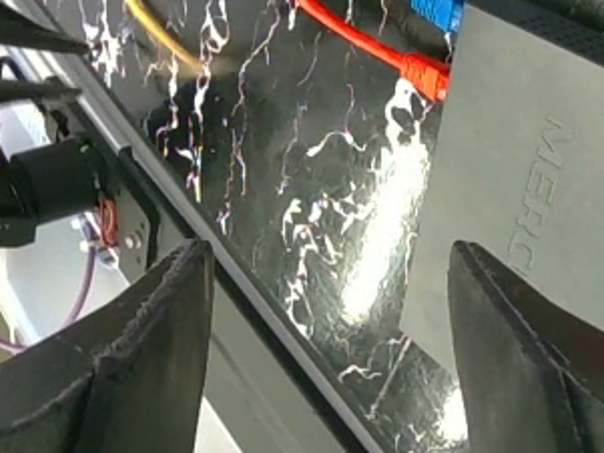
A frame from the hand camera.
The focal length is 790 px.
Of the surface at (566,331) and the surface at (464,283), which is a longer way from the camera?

surface at (464,283)

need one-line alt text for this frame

Two dark gripper fingers over a black marbled surface with a grey box and colored network cables.

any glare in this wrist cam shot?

Yes, bright reflections on the dark shiny surface

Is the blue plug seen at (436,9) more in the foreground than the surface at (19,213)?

Yes

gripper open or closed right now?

Open, fingers apart

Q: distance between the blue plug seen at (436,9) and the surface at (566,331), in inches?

8.7

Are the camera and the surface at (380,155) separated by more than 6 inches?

Yes

